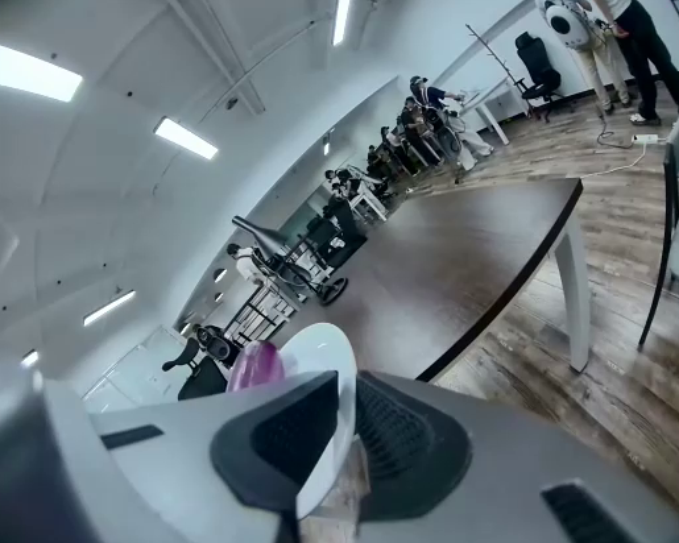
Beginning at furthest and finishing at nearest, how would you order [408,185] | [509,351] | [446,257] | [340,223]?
[408,185]
[340,223]
[509,351]
[446,257]

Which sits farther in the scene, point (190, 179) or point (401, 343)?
point (190, 179)

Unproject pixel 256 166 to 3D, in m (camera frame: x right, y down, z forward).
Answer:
(-1.697, -2.137, 3.674)

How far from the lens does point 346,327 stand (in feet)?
1.72

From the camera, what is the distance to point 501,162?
6.144 feet

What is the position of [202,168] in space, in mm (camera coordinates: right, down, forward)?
(-2736, -2071, 3319)

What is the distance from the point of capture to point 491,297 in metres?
0.24

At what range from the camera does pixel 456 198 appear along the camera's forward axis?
53.4 cm

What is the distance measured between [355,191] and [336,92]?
2179 mm

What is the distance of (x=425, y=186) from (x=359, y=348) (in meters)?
4.02

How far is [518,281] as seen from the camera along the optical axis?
0.22 meters

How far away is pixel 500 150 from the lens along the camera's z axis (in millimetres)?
2073

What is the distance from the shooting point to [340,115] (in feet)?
11.68

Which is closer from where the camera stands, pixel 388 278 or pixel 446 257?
pixel 446 257

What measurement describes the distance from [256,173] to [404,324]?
172.40 inches

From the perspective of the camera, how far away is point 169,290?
4.09 m

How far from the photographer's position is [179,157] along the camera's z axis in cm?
292.2

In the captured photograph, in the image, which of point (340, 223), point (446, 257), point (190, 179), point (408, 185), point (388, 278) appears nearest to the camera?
point (446, 257)

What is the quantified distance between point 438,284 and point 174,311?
19.804ft

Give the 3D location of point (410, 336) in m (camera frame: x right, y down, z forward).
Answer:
(0.121, 0.111, 0.317)

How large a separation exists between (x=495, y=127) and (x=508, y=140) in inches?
11.06

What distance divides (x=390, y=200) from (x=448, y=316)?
16.467 feet

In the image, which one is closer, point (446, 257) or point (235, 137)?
point (446, 257)
